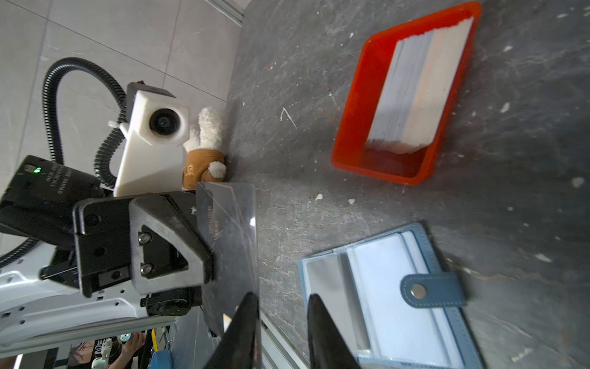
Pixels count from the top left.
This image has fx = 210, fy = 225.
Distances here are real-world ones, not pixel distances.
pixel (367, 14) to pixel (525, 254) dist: 29.3 centimetres
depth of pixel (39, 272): 22.3 centimetres
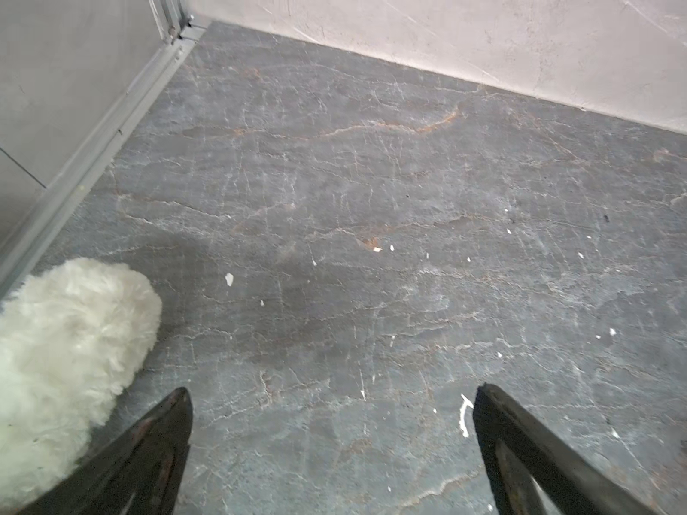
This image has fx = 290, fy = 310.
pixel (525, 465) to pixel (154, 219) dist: 28.7 centimetres
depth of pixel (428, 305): 24.9 centimetres
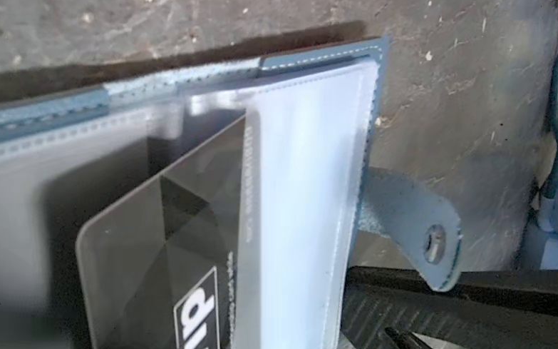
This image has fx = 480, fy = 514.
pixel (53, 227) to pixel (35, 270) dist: 0.7 centimetres
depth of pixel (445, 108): 23.5 centimetres
